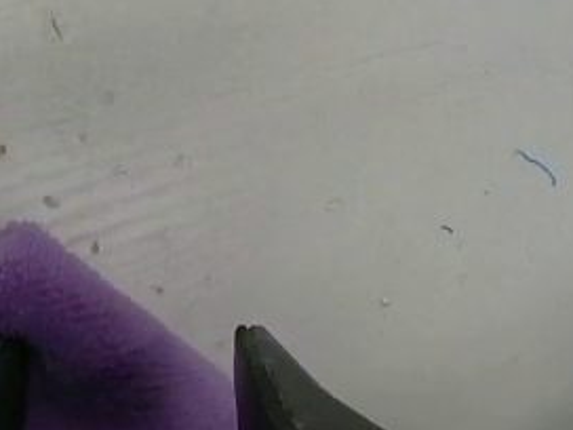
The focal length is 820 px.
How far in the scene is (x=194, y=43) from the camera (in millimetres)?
193

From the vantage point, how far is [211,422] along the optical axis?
0.620 feet

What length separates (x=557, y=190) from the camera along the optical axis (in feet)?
0.941

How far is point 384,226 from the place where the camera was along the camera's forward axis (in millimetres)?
239

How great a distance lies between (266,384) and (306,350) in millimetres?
115

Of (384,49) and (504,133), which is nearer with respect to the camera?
(384,49)

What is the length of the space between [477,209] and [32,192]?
0.144 m

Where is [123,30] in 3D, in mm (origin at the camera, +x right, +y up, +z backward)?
(-37, 41, -181)

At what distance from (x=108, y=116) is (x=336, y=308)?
8.7cm

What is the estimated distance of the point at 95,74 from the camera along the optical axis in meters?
0.178

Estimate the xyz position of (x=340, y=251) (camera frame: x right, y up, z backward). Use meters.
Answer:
(0.014, -0.010, -0.230)

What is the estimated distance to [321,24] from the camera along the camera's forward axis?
0.709 feet

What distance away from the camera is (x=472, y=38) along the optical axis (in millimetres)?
252

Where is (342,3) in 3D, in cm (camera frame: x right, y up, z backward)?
(1.4, 5.6, -22.0)

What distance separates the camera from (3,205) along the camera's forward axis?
0.554 feet

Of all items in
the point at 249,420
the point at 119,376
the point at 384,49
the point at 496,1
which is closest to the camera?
the point at 249,420

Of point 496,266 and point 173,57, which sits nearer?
point 173,57

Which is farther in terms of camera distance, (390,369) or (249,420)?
(390,369)

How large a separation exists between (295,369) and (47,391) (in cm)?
7.0

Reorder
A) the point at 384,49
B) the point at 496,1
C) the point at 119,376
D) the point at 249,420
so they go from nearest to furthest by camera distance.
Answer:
the point at 249,420 → the point at 119,376 → the point at 384,49 → the point at 496,1

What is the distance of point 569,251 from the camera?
0.295 metres

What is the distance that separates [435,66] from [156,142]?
9.4 cm

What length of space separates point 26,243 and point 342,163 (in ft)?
0.318
